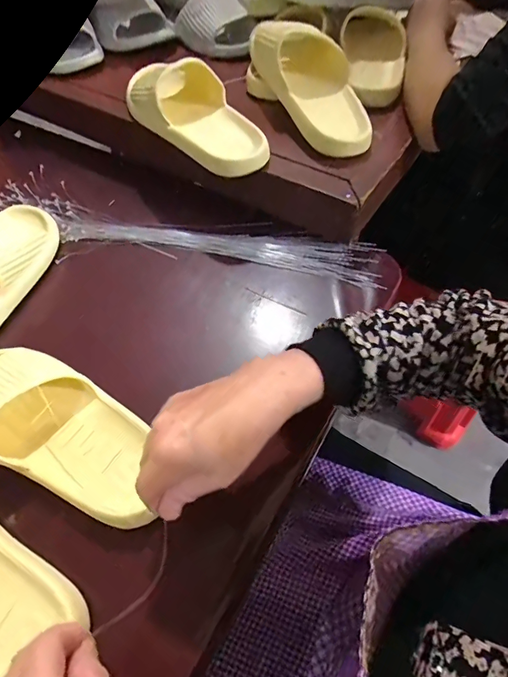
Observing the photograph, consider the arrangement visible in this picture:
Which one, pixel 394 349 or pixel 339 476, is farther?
pixel 339 476

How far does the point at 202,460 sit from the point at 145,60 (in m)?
0.702

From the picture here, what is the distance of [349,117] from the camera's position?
515 millimetres

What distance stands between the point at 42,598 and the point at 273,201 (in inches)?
18.33

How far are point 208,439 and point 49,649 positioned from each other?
139 mm

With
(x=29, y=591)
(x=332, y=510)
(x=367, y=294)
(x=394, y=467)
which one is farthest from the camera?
(x=394, y=467)

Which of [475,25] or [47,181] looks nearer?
[47,181]

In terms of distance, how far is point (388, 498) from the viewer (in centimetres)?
56.8

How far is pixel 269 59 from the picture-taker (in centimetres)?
53.0

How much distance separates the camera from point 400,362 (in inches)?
13.20

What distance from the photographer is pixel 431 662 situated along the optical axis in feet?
0.821

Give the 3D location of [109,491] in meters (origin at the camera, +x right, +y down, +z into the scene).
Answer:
(-0.122, 0.130, 0.349)

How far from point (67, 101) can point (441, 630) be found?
79.5cm

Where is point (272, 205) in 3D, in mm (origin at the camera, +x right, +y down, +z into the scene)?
(24, -172, 532)

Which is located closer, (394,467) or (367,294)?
(367,294)

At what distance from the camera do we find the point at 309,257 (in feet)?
1.698

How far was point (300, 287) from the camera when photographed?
500 mm

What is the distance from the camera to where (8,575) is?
319mm

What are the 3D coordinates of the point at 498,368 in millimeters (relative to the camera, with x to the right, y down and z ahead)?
(177, 21, 298)

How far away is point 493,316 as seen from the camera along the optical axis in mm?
320

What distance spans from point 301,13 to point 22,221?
48.0cm

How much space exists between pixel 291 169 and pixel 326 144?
0.057 m

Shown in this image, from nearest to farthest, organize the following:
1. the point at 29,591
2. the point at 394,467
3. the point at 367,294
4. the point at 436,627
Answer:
the point at 436,627 → the point at 29,591 → the point at 367,294 → the point at 394,467
